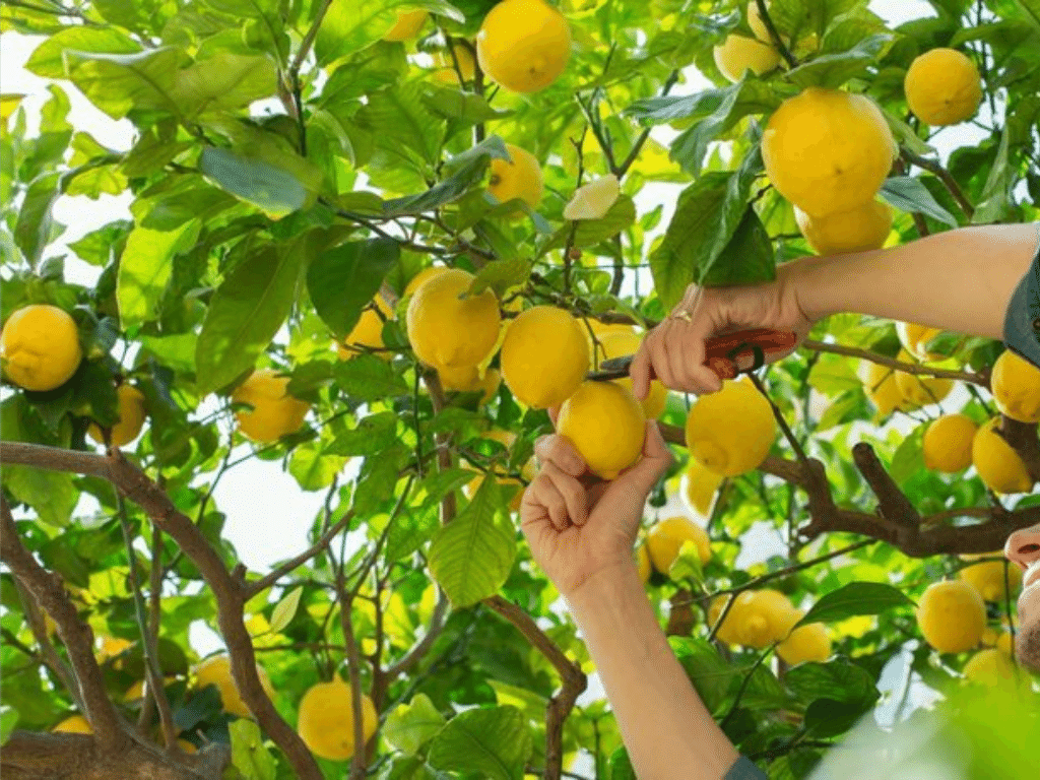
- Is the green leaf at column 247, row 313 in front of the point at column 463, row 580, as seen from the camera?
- yes
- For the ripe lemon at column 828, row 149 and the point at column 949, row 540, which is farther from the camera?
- the point at column 949, row 540
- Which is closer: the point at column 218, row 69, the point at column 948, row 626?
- the point at column 218, row 69
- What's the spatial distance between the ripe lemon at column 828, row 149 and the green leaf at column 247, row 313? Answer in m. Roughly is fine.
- approximately 0.4 m
